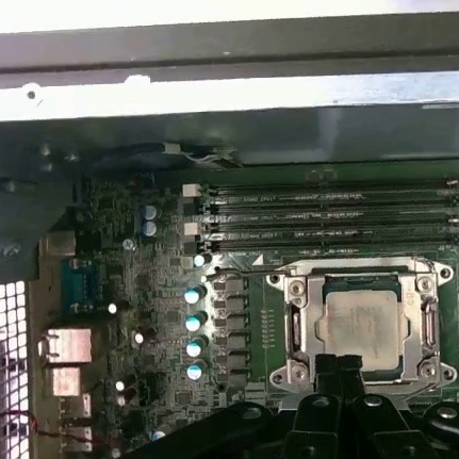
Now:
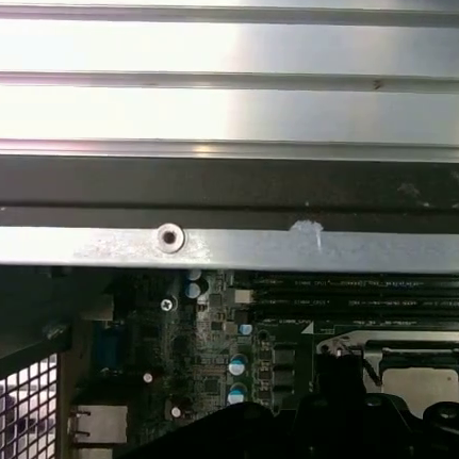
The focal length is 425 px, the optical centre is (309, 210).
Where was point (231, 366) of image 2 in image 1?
[187, 295]
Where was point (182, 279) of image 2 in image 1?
[141, 219]
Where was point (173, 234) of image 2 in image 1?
[33, 92]
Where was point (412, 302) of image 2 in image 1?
[353, 232]
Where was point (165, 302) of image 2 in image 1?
[127, 242]
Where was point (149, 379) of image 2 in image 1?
[114, 310]
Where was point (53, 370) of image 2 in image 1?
[21, 295]
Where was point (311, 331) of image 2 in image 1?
[261, 262]
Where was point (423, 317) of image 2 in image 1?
[363, 245]
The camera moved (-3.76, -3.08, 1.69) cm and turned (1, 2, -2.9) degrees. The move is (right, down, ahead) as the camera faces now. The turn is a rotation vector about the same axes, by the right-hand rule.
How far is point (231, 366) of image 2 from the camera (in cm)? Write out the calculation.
In image 1: (187, 295)
Lens distortion: small
Corrected for the turn = (187, 295) rotated by (-1, -2, 2.9) degrees = (166, 297)
Shift in y = 297 - 366 = -69 px
Pixels from centre = 297 - 210 = 87 px
Depth = (focal length · move down - pixels from centre · move ahead) / shift = (425 · (-3.08) - 87 · 1.69) / (-69) = (-1309 - 147.03) / (-69) = -1456.03 / (-69) = 21.1 cm
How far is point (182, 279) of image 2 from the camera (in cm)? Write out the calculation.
In image 1: (141, 219)
Lens distortion: small
Corrected for the turn = (141, 219) rotated by (-1, -2, 2.9) degrees = (123, 218)
Shift in y = 218 - 279 = -61 px
Pixels from centre = 218 - 210 = 8 px
Depth = (focal length · move down - pixels from centre · move ahead) / shift = (425 · (-3.08) - 8 · 1.69) / (-61) = (-1309 - 13.52) / (-61) = -1322.52 / (-61) = 21.7 cm
